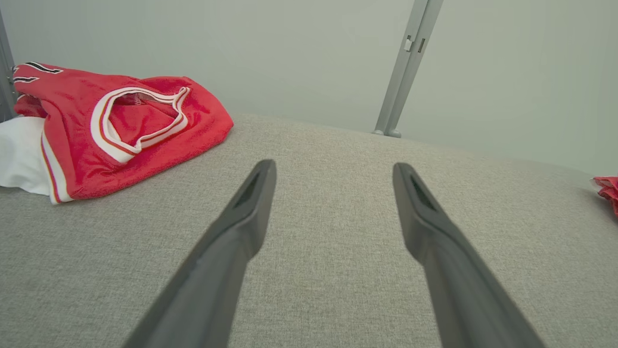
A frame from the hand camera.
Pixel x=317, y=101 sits 75 cm from the camera.
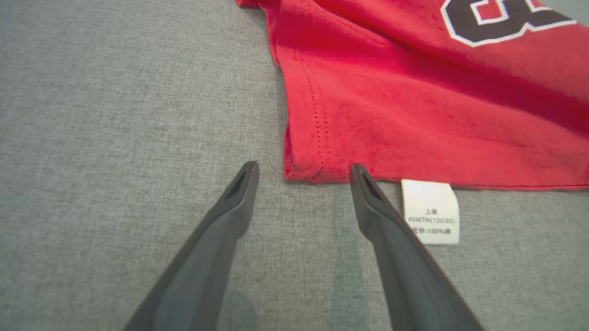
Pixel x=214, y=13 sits 15 cm from the camera.
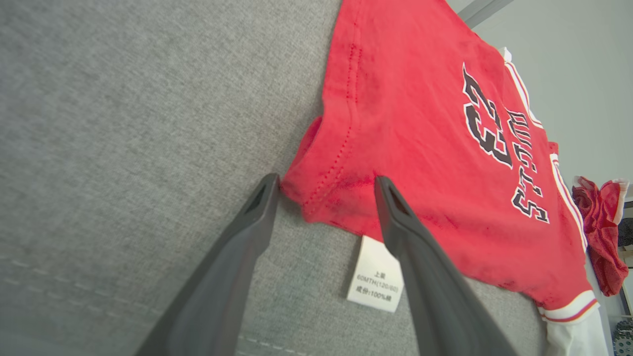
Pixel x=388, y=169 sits 13 cm from the camera.
